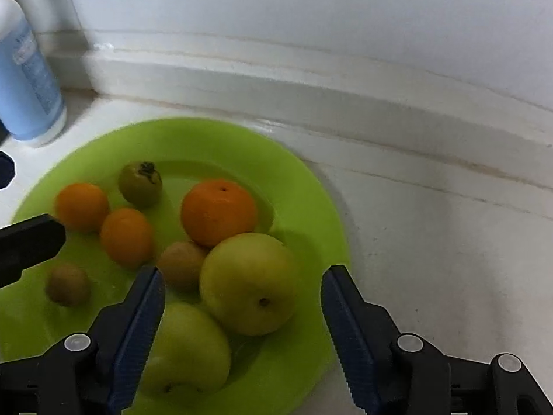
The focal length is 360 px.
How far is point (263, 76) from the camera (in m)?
0.249
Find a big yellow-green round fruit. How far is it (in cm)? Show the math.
Location: (249, 284)
Edge pixels: (200, 284), (298, 284)
Apparent size = 298 - 200 = 98 px
Physical size ~ 4.5 cm
Distance from the camera = focal length * physical size / apparent size = 360 * 4.5 / 98 = 16.5 cm
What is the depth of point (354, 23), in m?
0.206
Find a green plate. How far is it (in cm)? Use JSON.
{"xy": [278, 368], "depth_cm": 15.6}
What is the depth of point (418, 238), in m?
0.209
